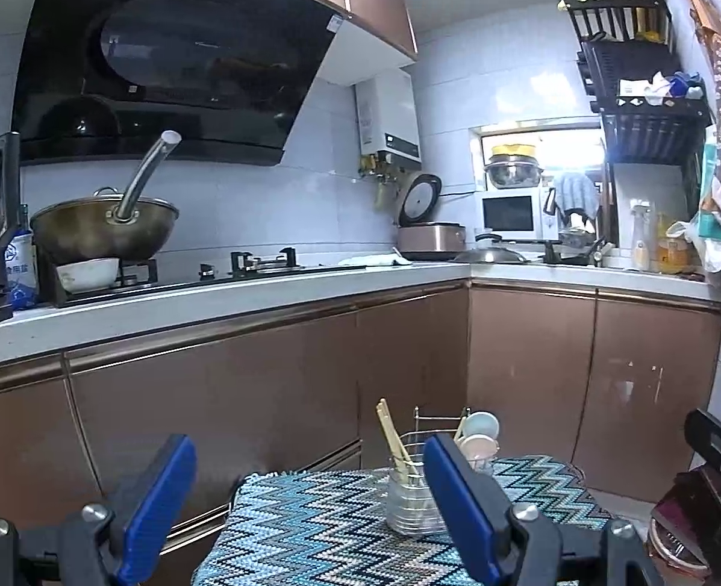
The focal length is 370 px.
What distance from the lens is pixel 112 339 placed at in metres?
0.40

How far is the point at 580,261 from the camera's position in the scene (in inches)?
51.76

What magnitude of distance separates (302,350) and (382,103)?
4.365 feet

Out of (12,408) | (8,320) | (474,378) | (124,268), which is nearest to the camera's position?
(12,408)

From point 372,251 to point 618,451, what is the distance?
4.347 ft

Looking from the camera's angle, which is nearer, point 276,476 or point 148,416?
point 148,416

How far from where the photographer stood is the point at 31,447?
0.29 m

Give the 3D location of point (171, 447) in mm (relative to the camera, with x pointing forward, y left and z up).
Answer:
(104, 62, -51)

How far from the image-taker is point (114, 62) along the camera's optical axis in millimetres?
542

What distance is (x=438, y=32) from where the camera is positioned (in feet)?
5.56

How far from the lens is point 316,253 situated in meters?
1.45

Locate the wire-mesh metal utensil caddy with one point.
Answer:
(412, 495)

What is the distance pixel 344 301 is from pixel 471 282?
634mm

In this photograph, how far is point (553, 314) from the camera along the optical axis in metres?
1.05

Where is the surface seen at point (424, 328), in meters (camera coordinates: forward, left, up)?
(1.009, -0.179, -0.095)

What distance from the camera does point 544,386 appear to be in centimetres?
108.3

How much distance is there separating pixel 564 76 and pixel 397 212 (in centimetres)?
113.3

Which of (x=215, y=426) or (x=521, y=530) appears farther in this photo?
(x=215, y=426)
